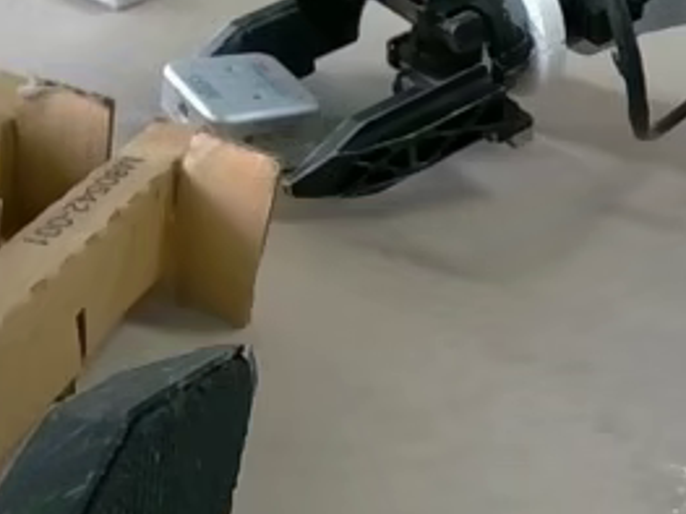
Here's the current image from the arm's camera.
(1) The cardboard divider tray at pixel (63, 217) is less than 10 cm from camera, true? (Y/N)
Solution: N
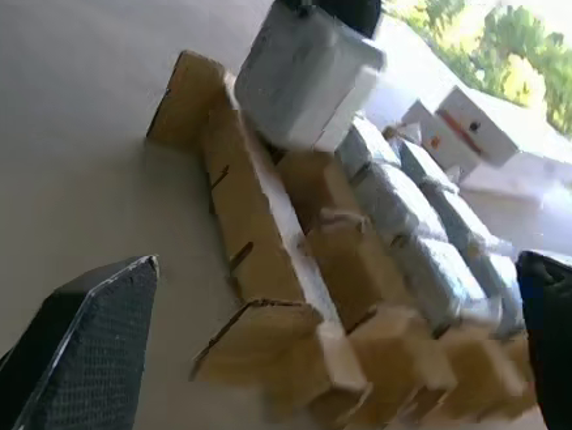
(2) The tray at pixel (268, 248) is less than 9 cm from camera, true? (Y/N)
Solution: N
